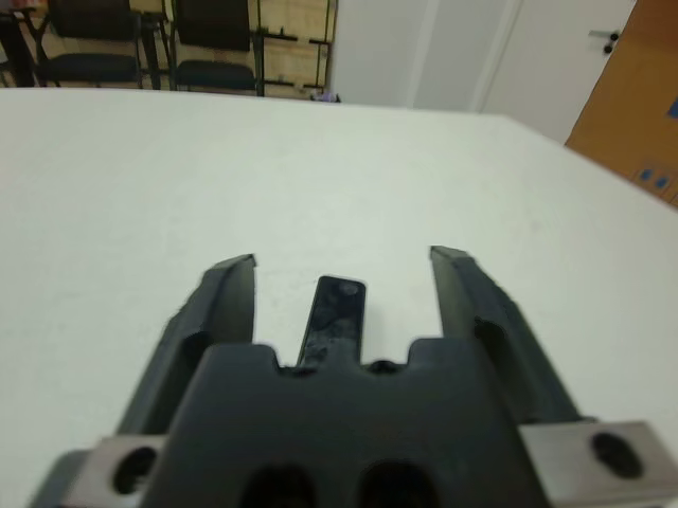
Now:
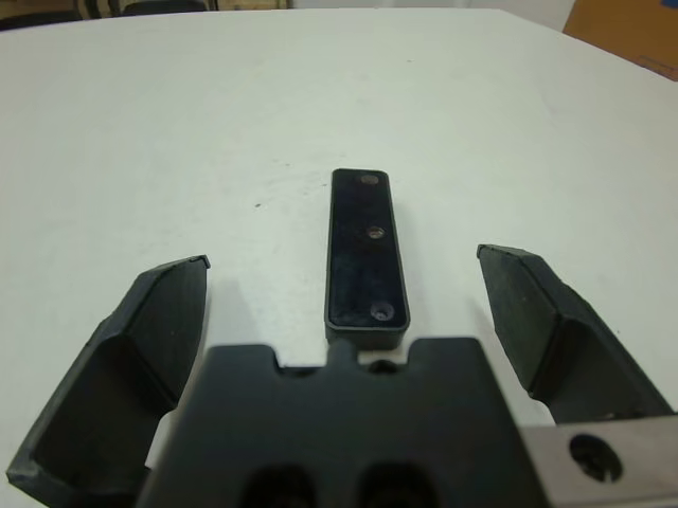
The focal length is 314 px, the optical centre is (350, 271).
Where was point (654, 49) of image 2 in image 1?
[658, 159]
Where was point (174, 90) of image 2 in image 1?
[205, 171]
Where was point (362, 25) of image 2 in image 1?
[381, 126]
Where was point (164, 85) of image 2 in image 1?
[198, 164]
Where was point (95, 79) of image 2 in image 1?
[140, 150]
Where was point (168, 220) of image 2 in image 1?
[172, 301]
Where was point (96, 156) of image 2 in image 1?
[125, 227]
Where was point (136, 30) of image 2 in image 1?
[185, 105]
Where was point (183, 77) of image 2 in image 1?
[216, 159]
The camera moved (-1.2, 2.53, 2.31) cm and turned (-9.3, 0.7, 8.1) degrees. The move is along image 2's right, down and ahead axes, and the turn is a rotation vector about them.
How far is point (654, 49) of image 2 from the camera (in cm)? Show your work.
Match in image 1: (658, 159)
Lens distortion: too large to triangulate
Depth ≈ 117.7 cm
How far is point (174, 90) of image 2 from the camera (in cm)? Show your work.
Match in image 1: (205, 171)
Lens distortion: small
Without the rotation = (205, 171) rotated by (9.3, -0.7, -8.1) degrees = (174, 135)
Disparity in y = 135 − 90 = 45 px
Pixels from centre = 135 − 271 = -136 px
Depth = (focal length × move down − pixels from centre × move ahead) ÷ disparity = (314 × 2.53 − (-136) × 2.31) ÷ 45 = (794.42 − (-314.16)) ÷ 45 = 1108.58 ÷ 45 = 24.6 cm
